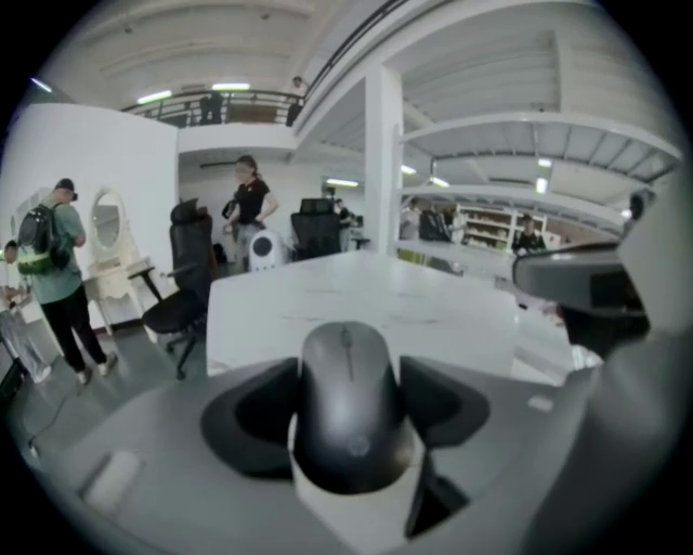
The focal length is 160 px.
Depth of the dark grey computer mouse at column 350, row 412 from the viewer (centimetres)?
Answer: 6.6 cm
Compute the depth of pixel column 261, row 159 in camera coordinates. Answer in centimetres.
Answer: 315.1 cm
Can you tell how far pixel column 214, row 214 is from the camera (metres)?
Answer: 3.005 m
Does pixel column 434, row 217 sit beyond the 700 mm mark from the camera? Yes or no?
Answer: yes
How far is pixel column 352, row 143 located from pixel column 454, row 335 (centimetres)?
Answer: 404.8 cm
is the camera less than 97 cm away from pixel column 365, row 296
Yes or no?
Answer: yes
